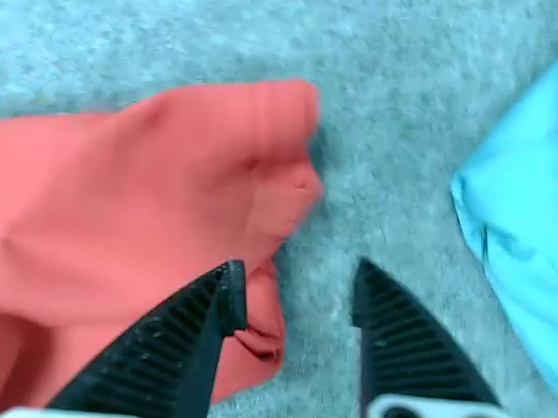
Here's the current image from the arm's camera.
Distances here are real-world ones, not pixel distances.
the spot at pixel (504,312) / the spot at pixel (49,387) distance: 21.0 centimetres.
measured depth of the spot at pixel (378,389): 8.5 centimetres.
real distance the spot at pixel (197,221) to the spot at pixel (489,351): 15.3 centimetres.
